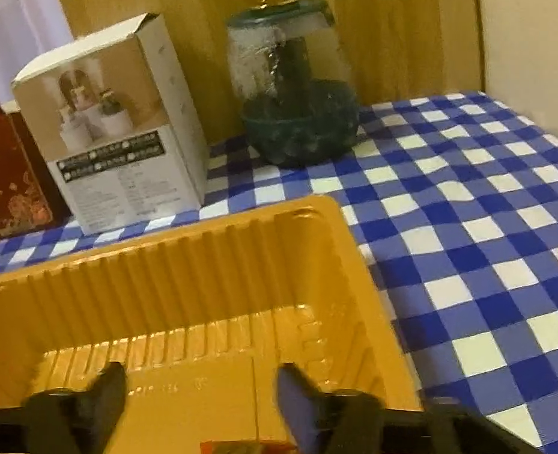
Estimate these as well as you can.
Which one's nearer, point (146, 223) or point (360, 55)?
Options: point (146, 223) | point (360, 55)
point (146, 223)
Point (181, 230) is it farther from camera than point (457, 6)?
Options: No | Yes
No
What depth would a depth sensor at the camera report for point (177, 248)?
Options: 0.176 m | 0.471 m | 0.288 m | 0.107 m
0.288 m
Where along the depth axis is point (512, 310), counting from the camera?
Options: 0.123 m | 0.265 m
0.265 m
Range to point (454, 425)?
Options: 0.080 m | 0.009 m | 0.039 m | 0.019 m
0.080 m
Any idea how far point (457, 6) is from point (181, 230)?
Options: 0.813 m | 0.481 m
0.481 m
